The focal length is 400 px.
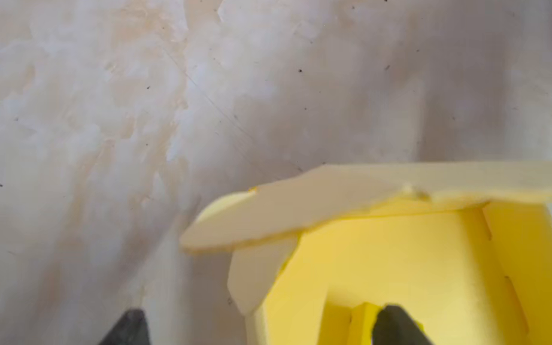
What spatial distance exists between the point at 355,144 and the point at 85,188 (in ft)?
0.522

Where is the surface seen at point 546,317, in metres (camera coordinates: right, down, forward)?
(0.135, 0.065, 0.221)

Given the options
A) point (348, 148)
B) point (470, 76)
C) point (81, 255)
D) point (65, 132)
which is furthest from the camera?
point (470, 76)

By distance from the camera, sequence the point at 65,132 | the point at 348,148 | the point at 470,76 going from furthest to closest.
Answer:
the point at 470,76 → the point at 348,148 → the point at 65,132

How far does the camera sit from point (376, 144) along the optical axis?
0.261 meters

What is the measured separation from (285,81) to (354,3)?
0.327 feet

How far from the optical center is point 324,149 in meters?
0.252

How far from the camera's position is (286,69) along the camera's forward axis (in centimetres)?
27.2

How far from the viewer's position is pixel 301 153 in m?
0.248

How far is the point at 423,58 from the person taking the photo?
0.299 m

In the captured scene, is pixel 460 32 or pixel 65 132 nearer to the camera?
pixel 65 132

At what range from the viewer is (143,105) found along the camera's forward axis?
24.1 cm

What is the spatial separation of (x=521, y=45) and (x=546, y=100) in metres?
0.052

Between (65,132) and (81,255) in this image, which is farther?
(65,132)

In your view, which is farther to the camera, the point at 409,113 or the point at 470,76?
the point at 470,76

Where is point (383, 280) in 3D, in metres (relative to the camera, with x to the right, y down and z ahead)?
(0.056, 0.050, 0.226)

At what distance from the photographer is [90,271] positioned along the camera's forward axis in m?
0.201

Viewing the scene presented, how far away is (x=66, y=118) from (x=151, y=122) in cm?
4.8

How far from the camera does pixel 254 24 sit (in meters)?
0.284

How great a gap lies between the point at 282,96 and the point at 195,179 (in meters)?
0.078

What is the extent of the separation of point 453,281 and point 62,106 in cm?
23.8

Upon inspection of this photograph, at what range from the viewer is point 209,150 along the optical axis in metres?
0.237

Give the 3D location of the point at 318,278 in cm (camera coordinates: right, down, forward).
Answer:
(2.2, 4.9, 22.0)
